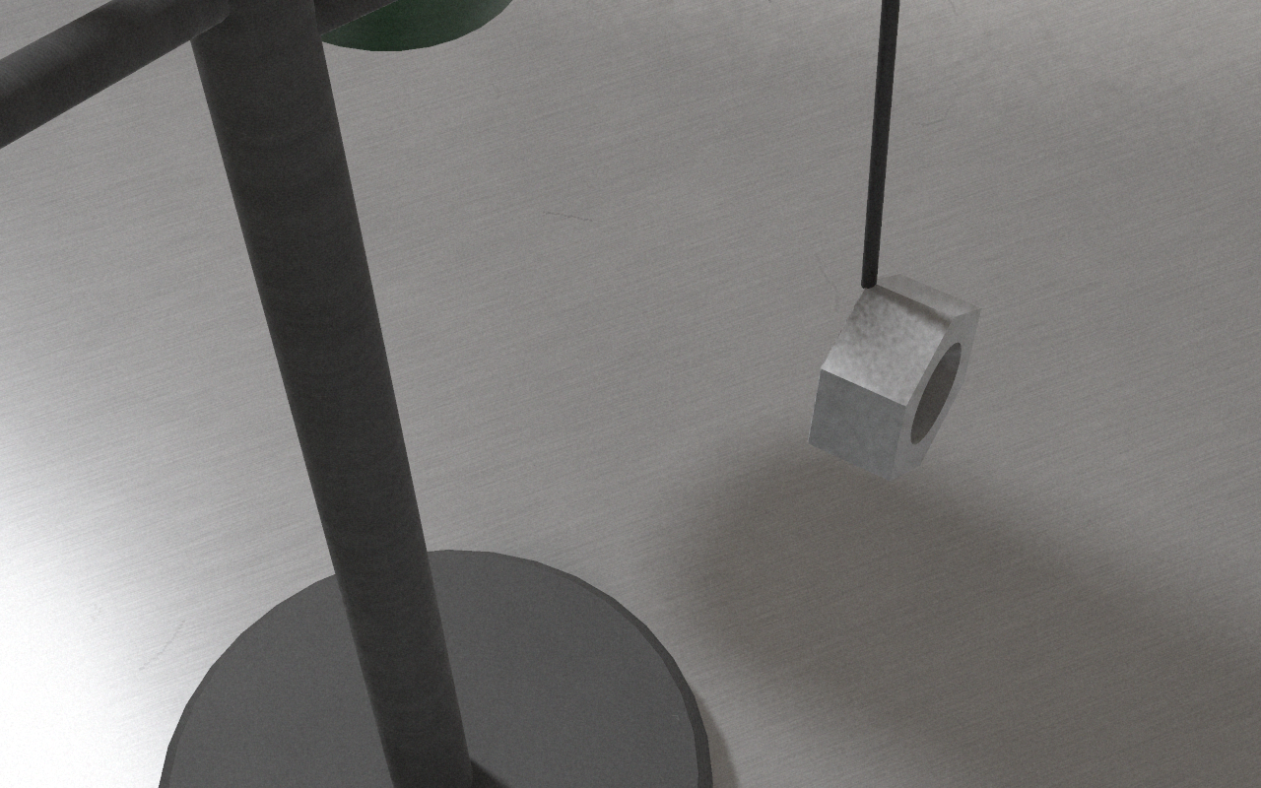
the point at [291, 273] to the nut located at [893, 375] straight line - 11.8 cm
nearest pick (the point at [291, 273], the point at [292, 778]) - the point at [291, 273]
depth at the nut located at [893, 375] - 38.6 cm
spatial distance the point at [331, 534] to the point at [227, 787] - 11.1 cm
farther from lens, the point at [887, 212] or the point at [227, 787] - the point at [887, 212]
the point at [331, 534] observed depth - 37.7 cm
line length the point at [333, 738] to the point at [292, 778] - 1.2 cm
